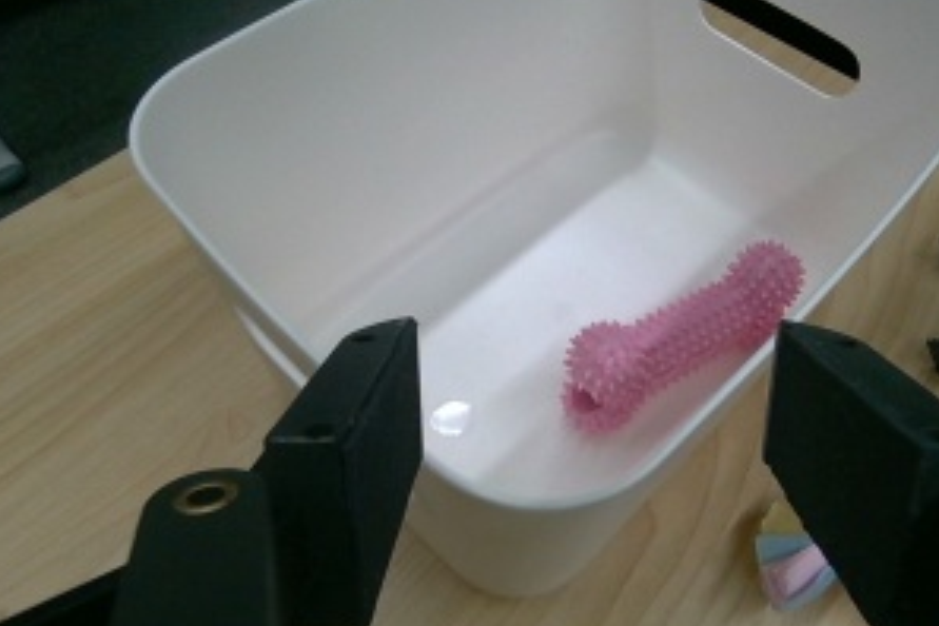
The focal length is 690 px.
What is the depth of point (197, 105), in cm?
21.0
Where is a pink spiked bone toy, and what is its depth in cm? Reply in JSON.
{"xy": [627, 358], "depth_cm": 26.7}
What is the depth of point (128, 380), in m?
0.31
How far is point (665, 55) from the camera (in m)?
0.35
